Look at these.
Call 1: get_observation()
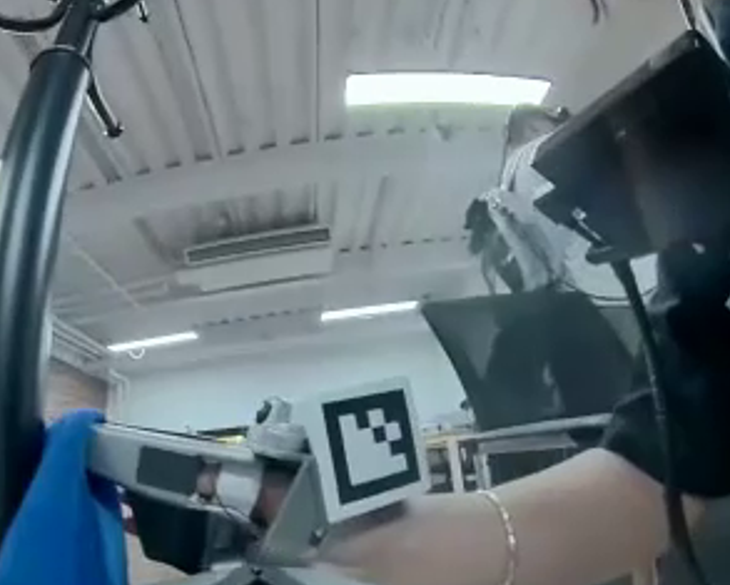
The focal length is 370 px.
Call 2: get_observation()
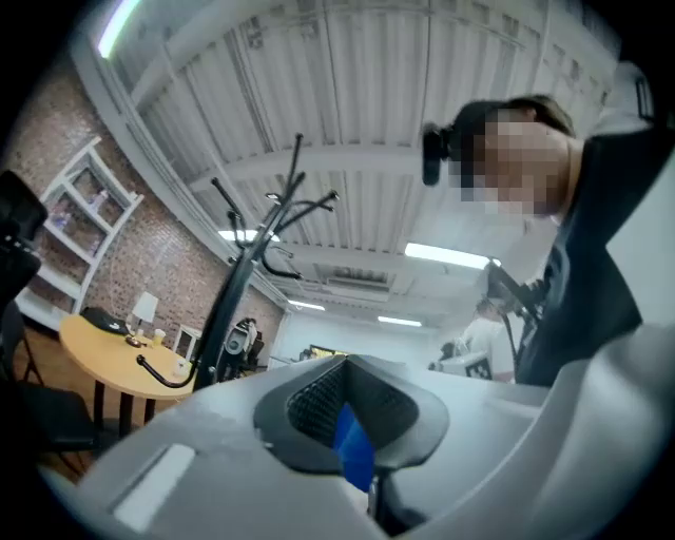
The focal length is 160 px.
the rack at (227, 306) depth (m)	0.29
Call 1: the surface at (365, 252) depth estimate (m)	5.03
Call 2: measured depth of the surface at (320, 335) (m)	4.99
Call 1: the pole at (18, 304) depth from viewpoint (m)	0.15
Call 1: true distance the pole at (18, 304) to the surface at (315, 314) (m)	5.34
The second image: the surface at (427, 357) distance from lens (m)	4.42
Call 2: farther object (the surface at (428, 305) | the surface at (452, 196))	surface at (428, 305)
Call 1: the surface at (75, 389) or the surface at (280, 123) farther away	surface at (75, 389)
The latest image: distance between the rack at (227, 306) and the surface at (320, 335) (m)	5.11
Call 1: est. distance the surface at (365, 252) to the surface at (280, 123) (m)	2.39
